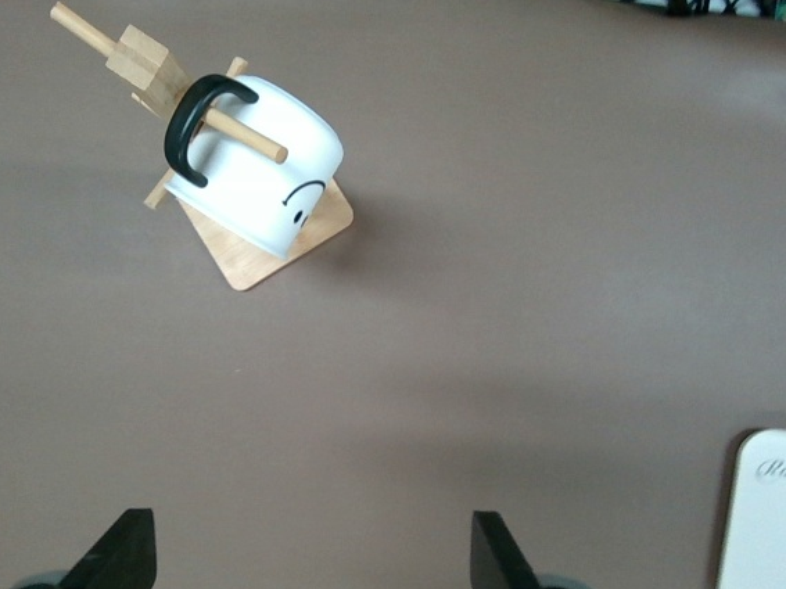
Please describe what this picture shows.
A white mug with a black handle and a simple drawn face hangs on a wooden rack on a brownish-grey surface, with a white object at the right edge and two dark gripper fingers at the bottom.
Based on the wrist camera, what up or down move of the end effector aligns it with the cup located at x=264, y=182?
Jog 0.141 m up.
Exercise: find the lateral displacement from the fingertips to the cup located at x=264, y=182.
0.040 m left.
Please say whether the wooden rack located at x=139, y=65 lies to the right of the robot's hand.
No.
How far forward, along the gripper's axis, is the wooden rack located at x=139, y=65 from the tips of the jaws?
About 0.123 m.
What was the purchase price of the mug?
The photo cannot show this.
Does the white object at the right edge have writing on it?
Yes, it does.
